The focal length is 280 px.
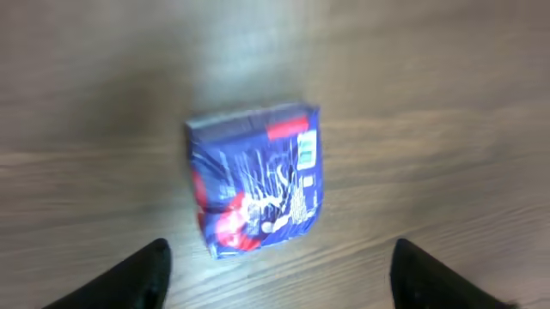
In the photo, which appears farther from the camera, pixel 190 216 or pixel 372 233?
pixel 372 233

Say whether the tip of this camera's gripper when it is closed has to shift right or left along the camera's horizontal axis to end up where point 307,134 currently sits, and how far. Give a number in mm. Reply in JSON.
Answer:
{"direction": "right", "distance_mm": 29}

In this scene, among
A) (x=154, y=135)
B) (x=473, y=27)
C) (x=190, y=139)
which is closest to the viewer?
(x=190, y=139)

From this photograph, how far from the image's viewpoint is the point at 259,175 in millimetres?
247

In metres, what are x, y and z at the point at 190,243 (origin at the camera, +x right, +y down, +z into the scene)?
(-0.096, 0.099, 0.313)

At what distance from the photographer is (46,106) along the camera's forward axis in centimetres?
24.3

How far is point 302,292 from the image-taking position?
37.5 cm

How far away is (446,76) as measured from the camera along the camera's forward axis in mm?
337

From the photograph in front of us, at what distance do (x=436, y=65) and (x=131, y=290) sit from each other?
372 millimetres

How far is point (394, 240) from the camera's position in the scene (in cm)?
39.1

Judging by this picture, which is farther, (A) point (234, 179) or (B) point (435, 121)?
(B) point (435, 121)

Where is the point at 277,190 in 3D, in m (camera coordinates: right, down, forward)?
(0.001, 0.033, 0.256)

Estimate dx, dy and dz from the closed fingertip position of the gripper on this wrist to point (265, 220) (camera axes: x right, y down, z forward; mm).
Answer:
(-8, 27, 166)

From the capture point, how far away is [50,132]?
249 millimetres

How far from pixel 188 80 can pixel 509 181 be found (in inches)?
18.65

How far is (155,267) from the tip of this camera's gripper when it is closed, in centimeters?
3.7

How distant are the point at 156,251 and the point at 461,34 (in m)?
0.392

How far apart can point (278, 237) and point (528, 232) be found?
1.519ft

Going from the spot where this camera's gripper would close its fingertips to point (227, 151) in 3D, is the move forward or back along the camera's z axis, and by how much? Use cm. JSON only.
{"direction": "forward", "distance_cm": 13.8}

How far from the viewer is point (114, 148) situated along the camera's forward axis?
0.266m

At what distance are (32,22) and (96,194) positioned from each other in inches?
6.13

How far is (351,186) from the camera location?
346mm

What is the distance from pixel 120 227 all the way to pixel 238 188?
14.3 cm

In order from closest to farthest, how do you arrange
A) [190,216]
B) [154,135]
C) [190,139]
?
[190,139] → [154,135] → [190,216]

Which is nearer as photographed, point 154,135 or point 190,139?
point 190,139

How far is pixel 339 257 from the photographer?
37.5 centimetres

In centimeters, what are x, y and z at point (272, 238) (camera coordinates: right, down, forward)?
(-0.3, 8.0, 26.9)
